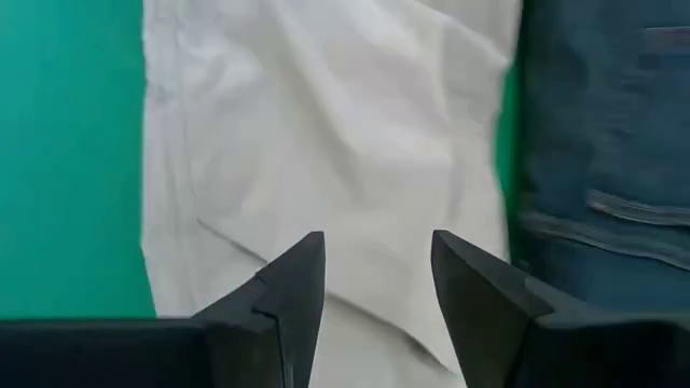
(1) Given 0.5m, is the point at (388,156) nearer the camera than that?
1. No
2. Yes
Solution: 2.
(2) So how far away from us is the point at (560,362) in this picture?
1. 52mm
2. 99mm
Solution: 1.
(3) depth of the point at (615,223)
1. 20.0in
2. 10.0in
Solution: 2.
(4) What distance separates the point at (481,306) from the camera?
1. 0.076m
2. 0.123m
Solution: 1.
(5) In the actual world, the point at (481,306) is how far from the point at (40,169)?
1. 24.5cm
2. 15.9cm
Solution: 1.
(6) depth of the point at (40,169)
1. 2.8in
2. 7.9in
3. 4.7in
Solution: 2.
